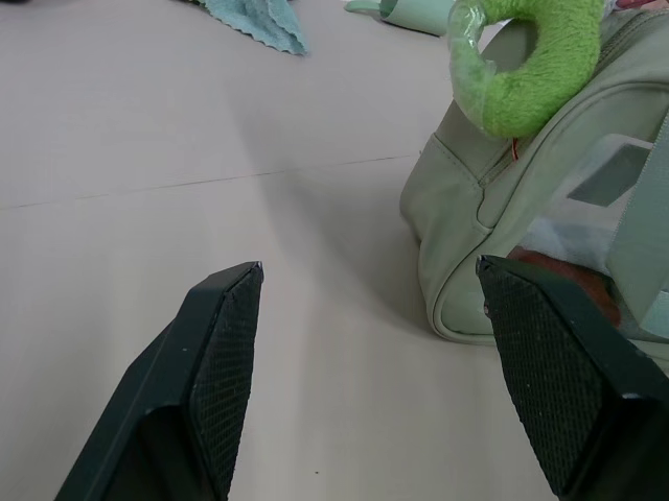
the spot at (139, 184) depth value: 24.5 cm
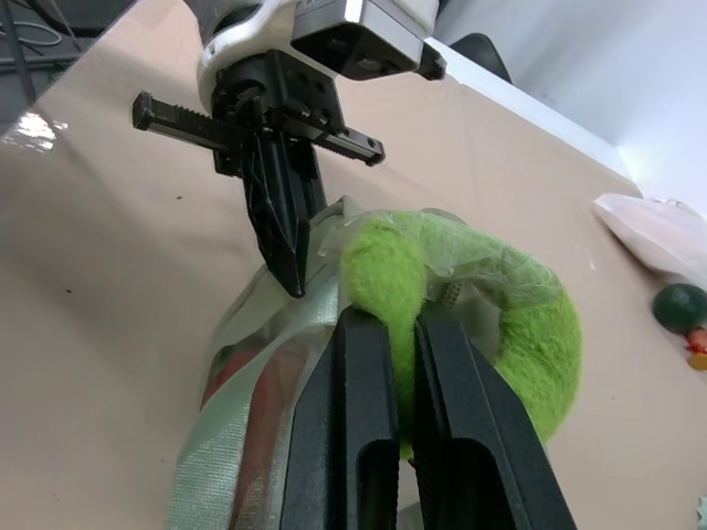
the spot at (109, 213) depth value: 26.3 cm
